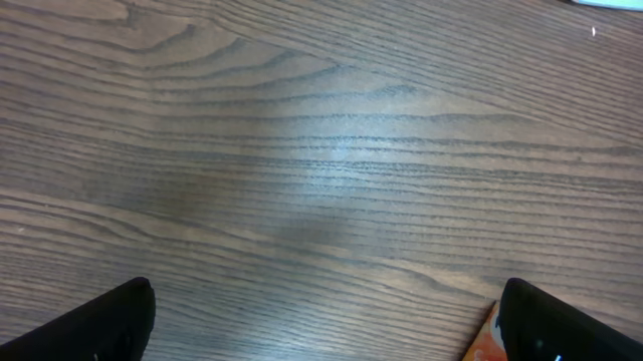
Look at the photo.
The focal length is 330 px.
real distance the spot at pixel (578, 134) to the spot at pixel (56, 216) - 35.9cm
measured depth of the spot at pixel (578, 134) - 24.1cm
Distance (the spot at pixel (109, 55), the spot at pixel (50, 106)) - 4.6cm
camera range to the spot at pixel (56, 216) - 19.6cm
the spot at pixel (109, 55) depth estimate - 19.4cm
the spot at pixel (169, 239) distance from lens - 20.5cm
